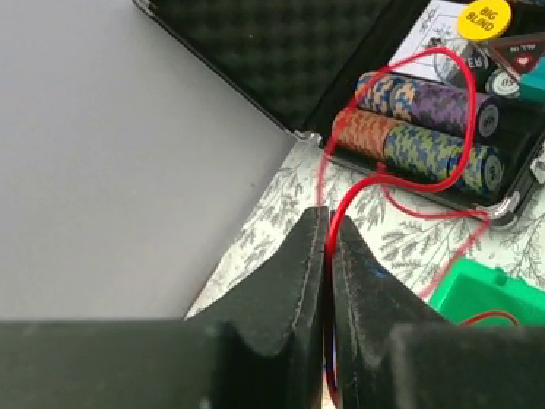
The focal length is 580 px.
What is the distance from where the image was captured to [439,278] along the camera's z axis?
1.422ft

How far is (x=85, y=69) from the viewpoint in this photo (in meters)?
0.473

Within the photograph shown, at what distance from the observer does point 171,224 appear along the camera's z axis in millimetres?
559

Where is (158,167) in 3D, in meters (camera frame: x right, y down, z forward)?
(-0.103, -0.035, 0.535)

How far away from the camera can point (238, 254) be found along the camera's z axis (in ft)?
1.921

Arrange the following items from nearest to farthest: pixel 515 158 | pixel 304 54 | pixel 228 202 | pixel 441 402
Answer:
pixel 441 402, pixel 515 158, pixel 304 54, pixel 228 202

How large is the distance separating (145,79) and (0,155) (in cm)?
12.9

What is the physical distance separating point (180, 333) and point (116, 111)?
0.487 metres

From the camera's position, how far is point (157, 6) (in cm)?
46.4

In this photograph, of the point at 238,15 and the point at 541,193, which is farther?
the point at 238,15

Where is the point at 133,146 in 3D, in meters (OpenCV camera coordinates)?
(-0.120, -0.051, 0.515)

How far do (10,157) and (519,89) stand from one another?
1.332 feet

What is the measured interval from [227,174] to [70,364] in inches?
21.79

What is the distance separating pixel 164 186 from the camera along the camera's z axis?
544 mm

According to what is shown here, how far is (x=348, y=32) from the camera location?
1.815 feet

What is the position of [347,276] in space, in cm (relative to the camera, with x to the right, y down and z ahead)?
(1.3, 1.2, 9.7)

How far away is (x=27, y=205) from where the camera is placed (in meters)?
0.473

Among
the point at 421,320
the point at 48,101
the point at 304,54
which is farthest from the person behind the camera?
the point at 304,54

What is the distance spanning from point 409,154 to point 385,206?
2.55 inches

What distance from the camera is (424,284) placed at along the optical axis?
0.439 meters

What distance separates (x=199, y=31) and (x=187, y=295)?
261mm

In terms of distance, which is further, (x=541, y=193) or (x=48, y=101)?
(x=48, y=101)

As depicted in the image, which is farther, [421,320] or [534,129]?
[534,129]
